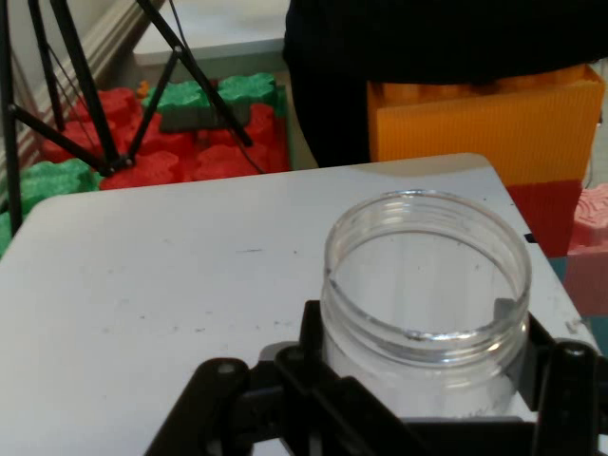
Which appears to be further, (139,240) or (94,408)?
(139,240)

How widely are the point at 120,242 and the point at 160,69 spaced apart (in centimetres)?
67.1

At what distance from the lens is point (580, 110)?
2.580 feet

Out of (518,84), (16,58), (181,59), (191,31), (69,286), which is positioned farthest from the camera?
(191,31)

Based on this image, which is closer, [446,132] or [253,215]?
[253,215]

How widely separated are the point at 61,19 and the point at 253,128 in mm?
338

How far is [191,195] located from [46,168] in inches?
13.64

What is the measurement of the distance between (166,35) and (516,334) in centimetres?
79.2

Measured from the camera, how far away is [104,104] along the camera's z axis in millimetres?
1152

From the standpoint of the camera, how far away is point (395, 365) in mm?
146

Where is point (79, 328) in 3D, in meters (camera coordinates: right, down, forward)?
(-0.218, 0.096, 0.564)

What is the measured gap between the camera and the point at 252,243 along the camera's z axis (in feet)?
2.128

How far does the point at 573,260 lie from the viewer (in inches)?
37.99

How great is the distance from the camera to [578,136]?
2.654ft

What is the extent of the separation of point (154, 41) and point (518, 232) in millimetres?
961

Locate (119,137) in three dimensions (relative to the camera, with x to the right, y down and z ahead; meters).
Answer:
(-0.337, -0.170, 1.058)

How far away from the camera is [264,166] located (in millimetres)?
908

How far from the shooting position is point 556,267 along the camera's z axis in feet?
3.211

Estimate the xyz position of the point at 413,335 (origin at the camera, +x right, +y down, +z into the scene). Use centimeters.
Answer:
(2.7, 2.6, 14.1)

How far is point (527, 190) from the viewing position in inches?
33.99

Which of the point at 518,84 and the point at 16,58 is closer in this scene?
the point at 518,84

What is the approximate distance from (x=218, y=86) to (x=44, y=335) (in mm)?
734

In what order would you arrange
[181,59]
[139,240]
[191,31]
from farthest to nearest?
[191,31], [181,59], [139,240]
